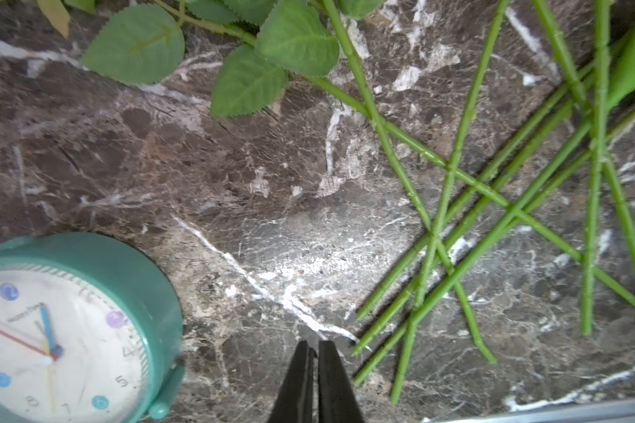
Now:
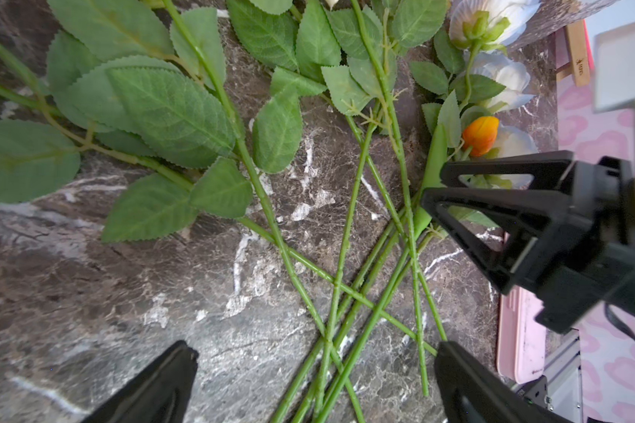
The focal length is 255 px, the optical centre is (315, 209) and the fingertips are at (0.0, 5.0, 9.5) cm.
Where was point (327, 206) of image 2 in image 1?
[447, 67]
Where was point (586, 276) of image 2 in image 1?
out of view
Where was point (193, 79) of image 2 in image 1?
out of view
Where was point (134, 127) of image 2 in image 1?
out of view
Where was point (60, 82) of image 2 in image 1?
out of view
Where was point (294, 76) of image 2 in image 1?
out of view
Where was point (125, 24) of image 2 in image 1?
out of view
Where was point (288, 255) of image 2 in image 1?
[387, 134]
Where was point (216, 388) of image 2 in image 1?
[314, 258]
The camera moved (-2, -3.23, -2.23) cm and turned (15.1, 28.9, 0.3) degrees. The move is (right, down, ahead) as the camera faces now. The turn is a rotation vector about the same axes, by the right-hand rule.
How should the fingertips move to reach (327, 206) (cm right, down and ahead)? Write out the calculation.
Match in image 1: (447, 67)
Lens distortion: small, but non-square pixels can throw off triangulation
Depth by eye ≈ 21.5 cm
Right of the camera = (x − centre x) × depth ÷ focal length = (327 − 315) × 21.5 ÷ 255 = 1.0 cm
Down from the camera = (y − centre y) × depth ÷ focal length = (206 − 209) × 21.5 ÷ 255 = -0.3 cm
From the fingertips = (right, down, depth) − fingertips = (1.0, -0.3, 21.5) − (0.0, 5.0, 9.5) = (1.0, -5.3, 12.0) cm
Is that point where the fingertips would close? no
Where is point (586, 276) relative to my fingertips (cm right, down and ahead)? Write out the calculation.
Match in image 1: out of view, so can't triangulate
Depth by eye ≈ 12.9 cm
Right of the camera ≈ 13.8 cm
Down from the camera ≈ 3.2 cm
From the fingertips = (right, down, depth) − fingertips = (13.8, 3.2, 12.9) − (0.0, 5.0, 9.5) = (13.8, -1.8, 3.4) cm
Is that point where the fingertips would close? no
